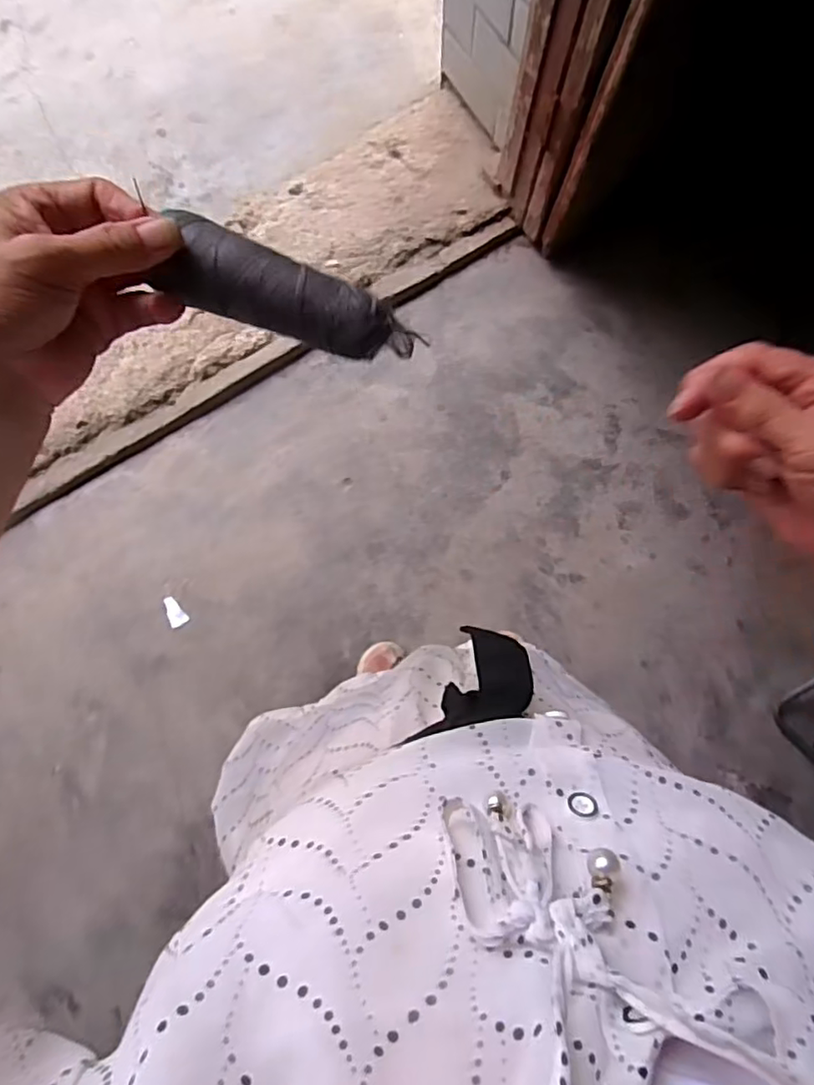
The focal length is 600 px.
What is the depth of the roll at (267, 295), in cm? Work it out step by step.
Endpoints: (173, 254), (409, 358)
Real span ≈ 12.4 cm
Apparent span = √((409 - 173)² + (358 - 254)²) = 258 px
Distance from the camera = focal length × real span / apparent span = 600 × 12.4 / 258 = 28.8 cm
